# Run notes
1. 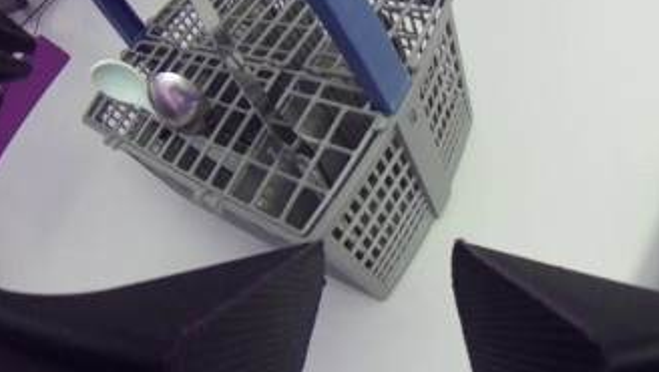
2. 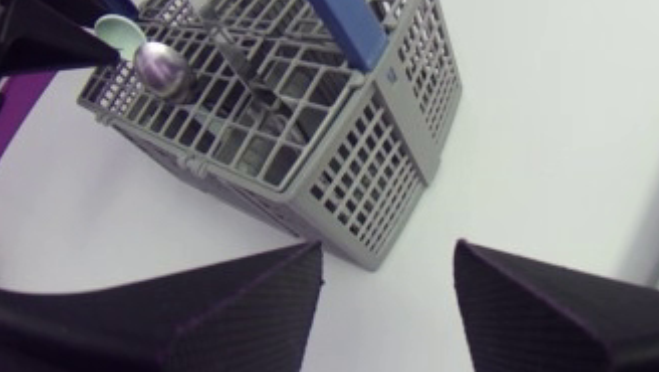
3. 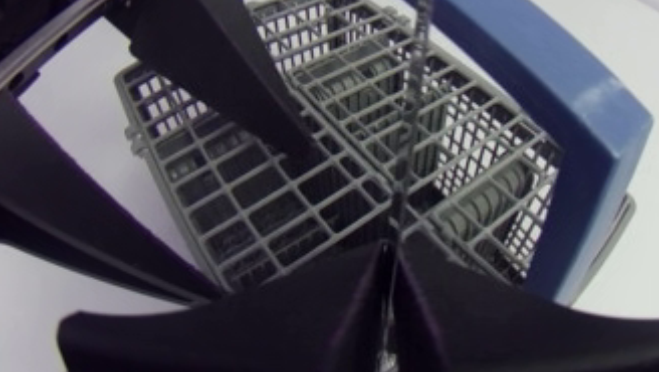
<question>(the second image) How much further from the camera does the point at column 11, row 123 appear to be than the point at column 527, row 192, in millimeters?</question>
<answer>I'd say 378 mm.</answer>
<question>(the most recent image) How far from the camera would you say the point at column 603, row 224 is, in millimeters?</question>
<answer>Roughly 79 mm.</answer>
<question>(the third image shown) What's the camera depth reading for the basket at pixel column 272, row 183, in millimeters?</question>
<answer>It's about 175 mm away.</answer>
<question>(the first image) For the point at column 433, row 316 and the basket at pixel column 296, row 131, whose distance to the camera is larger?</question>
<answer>The point at column 433, row 316, it's more distant.</answer>
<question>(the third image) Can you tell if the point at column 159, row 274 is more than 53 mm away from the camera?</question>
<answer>yes</answer>
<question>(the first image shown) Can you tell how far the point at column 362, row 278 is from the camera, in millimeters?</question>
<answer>I'd estimate 232 mm.</answer>
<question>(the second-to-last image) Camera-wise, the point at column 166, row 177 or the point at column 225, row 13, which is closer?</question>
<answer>That's the point at column 225, row 13.</answer>
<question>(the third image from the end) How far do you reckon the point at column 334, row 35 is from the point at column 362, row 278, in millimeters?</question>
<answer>Estimated: 127 mm.</answer>
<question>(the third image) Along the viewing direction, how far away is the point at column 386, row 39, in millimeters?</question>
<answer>229 mm from the camera.</answer>
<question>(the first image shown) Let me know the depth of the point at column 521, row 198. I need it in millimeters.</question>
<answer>It's about 271 mm away.</answer>
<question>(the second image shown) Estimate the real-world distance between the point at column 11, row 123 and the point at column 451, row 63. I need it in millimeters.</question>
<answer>It's about 724 mm.</answer>
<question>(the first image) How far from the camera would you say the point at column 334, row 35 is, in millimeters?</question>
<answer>Its depth is about 156 mm.</answer>
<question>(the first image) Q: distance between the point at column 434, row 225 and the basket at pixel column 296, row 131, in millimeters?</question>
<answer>Around 128 mm, point to point.</answer>
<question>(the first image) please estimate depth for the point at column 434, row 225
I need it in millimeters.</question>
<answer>Somewhere near 286 mm.</answer>
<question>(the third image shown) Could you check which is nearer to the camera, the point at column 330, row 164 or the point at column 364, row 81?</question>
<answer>The point at column 330, row 164 is closer to the camera.</answer>
